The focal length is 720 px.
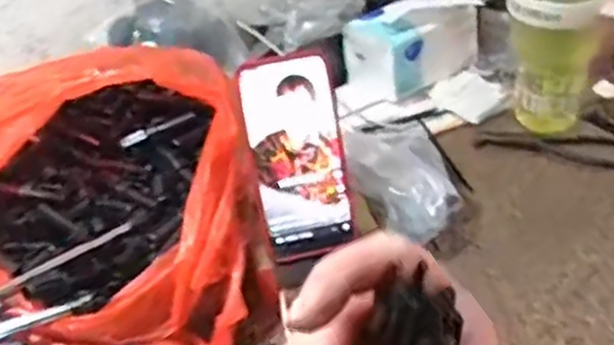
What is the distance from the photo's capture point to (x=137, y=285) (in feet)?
1.836

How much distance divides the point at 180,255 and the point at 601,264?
0.381m

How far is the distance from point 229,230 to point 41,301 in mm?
157

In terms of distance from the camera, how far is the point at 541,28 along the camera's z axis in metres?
0.727

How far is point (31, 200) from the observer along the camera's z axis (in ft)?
2.060

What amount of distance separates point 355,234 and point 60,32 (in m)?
0.453

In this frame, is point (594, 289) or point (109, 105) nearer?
point (594, 289)

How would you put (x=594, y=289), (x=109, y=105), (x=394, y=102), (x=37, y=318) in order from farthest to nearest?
(x=394, y=102), (x=109, y=105), (x=594, y=289), (x=37, y=318)

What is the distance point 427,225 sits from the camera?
63.7 cm

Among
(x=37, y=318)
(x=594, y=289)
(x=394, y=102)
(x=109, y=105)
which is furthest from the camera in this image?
(x=394, y=102)

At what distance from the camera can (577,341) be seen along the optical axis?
580mm

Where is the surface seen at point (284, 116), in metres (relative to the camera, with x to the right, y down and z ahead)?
(-0.018, -0.046, 0.581)

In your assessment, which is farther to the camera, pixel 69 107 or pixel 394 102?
pixel 394 102

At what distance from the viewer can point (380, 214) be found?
25.37 inches

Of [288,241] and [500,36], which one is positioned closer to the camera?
[288,241]

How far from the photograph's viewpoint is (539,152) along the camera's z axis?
78.9cm

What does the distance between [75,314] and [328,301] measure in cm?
40.9

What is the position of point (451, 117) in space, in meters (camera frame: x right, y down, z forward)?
(0.173, -0.065, 0.850)

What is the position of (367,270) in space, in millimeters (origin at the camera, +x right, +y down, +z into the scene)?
(18, 29, 212)

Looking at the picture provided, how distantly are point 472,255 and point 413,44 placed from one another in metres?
0.259

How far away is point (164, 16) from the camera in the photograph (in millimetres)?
796

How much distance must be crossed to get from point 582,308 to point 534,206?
5.58 inches

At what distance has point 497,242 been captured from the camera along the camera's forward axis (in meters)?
0.681
